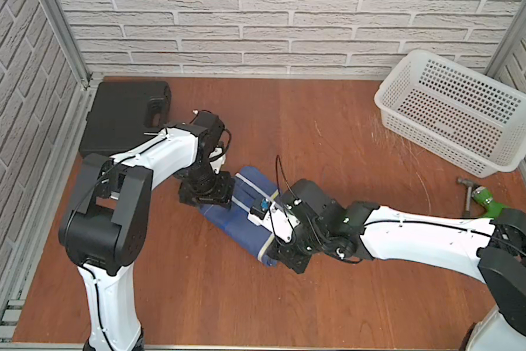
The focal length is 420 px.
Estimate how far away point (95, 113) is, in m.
1.072
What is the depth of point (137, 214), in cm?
52.4
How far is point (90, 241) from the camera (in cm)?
52.1
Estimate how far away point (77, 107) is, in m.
1.217
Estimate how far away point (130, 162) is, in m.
0.567
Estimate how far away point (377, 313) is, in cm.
83.3
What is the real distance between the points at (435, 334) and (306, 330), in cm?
24.7
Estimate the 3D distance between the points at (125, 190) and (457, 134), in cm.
88.5
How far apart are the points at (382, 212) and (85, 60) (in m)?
0.966
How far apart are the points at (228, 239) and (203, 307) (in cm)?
14.2
